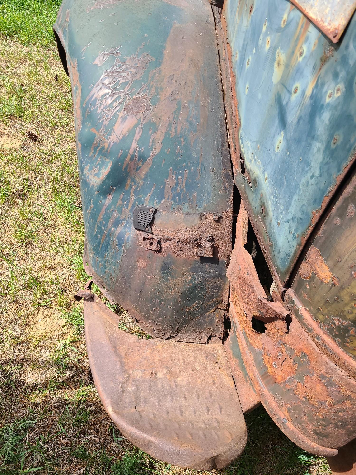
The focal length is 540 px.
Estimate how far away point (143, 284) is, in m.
1.322
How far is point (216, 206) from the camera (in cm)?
129.6
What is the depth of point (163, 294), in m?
1.315
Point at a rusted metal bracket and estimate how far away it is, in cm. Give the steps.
Pixel: (251, 278)
Endpoints: (241, 201), (266, 322)
Size in pixels = sqrt((266 - 241)**2 + (322 - 201)**2) = 124 px
Physical size ~ 27.7 cm
Depth = focal length * physical size / size in pixels = 540 * 27.7 / 124 = 120.6 cm
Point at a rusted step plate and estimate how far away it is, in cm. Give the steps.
Pixel: (166, 393)
Endpoints: (84, 316), (239, 455)
Size in pixels = sqrt((239 - 84)**2 + (455 - 316)**2) = 208 px
Physical size ~ 49.5 cm
Depth = focal length * physical size / size in pixels = 540 * 49.5 / 208 = 128.5 cm
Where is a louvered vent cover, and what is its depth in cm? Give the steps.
Pixel: (143, 218)
Endpoints: (142, 230), (143, 205)
Size in pixels = sqrt((143 - 142)**2 + (230 - 205)**2) = 25 px
Physical size ~ 6.0 cm
Depth = focal length * physical size / size in pixels = 540 * 6.0 / 25 = 129.6 cm
